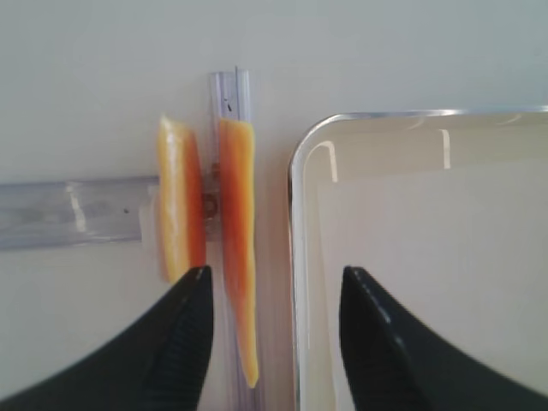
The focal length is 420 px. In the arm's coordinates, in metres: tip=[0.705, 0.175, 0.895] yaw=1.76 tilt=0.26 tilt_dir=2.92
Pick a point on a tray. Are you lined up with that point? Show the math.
Tray: at (394, 257)
Going straight down, the gripper lands at: (253, 212)
Gap right in the image ≈ 0.080 m
Gap up in the image ≈ -0.029 m
Image right, in the arm's axes = (cos(yaw), sin(yaw)) = (cos(1.76), sin(1.76)) = (-0.188, 0.982)
Image up, in the arm's axes = (-sin(yaw), cos(yaw)) = (-0.982, -0.188)
Move = gap right × image right + gap up × image up = 0.080 × (-0.188, 0.982) + (-0.029) × (-0.982, -0.188) = (0.013, 0.084) m
New position = tip + move = (0.705, 0.175) + (0.013, 0.084) = (0.718, 0.259) m
Distance to move = √(0.013² + 0.084²) = 0.085 m
Lined up (within 0.02 m)? 0.085 ≥ 0.02, so no
